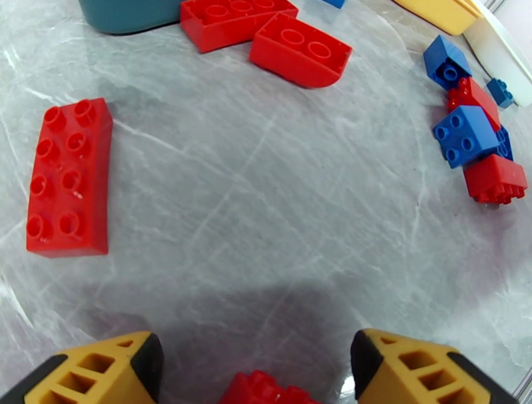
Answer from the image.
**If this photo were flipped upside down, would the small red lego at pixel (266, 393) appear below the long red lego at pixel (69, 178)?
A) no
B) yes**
A)

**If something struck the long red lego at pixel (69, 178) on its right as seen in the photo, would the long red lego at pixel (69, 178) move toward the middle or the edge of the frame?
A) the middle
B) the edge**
B)

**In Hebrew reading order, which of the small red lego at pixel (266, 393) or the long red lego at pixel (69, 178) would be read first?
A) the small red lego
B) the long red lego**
A)

